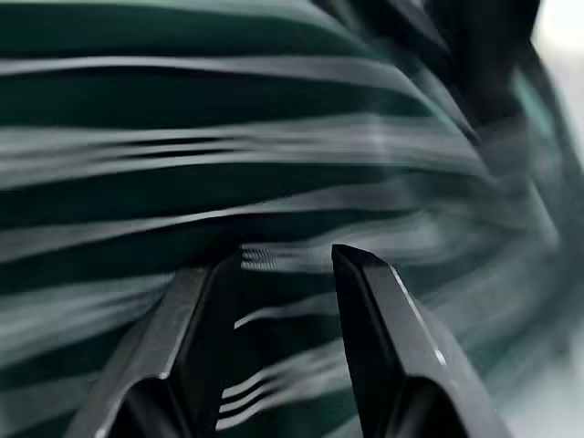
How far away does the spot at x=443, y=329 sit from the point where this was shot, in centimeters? That's 5.9 centimeters.
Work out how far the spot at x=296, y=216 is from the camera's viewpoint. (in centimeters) Close to 10.8 centimeters.
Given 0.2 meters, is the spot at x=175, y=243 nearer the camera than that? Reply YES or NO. YES
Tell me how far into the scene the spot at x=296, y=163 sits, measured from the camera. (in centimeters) 10.7 centimeters from the camera.
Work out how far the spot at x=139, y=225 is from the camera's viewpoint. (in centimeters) The spot at x=139, y=225 sits about 8.4 centimeters away.
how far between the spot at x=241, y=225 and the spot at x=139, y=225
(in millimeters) About 32 millimeters apart.
